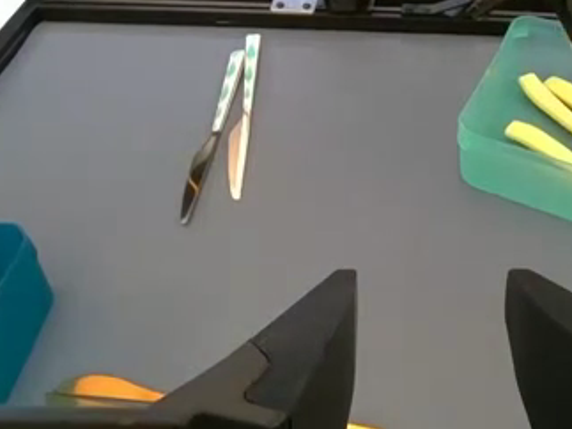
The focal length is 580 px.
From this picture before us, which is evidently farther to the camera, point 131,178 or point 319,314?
point 131,178

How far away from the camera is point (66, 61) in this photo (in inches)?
25.80

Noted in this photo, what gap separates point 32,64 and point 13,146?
0.128 metres

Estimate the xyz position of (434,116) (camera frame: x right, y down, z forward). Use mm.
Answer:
(145, -96, 542)

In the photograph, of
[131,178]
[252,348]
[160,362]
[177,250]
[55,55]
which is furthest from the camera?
[55,55]

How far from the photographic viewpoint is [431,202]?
0.476m

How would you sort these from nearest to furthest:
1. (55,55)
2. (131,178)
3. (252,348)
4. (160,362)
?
(252,348) < (160,362) < (131,178) < (55,55)

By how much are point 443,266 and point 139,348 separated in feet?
0.755

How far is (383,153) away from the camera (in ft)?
1.702

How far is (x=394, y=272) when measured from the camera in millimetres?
439

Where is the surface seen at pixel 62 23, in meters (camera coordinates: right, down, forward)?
(-0.256, -0.223, 0.706)

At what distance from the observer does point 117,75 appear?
2.070 feet

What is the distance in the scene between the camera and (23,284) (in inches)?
16.44

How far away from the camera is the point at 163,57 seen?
64.5 centimetres

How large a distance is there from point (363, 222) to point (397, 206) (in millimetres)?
33

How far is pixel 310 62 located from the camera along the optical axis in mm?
614

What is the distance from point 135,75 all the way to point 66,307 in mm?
275

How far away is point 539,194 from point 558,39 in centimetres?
17.7

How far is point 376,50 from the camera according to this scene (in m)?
0.617

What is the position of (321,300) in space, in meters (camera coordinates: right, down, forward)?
(0.006, 0.013, 0.090)

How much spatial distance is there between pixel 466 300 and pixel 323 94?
0.266m

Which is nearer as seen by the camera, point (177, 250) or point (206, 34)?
point (177, 250)

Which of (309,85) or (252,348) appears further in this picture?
(309,85)
